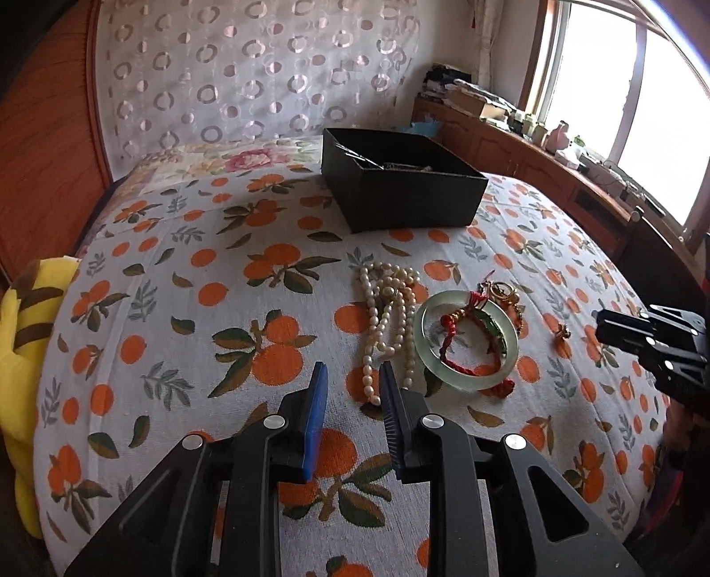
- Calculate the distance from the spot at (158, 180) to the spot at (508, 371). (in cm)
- 113.5 cm
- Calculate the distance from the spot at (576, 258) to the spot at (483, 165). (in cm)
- 149.4 cm
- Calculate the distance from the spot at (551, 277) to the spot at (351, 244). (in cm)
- 20.4 cm
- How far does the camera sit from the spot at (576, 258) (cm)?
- 26.4 cm
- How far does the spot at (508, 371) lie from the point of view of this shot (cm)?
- 14.1 cm
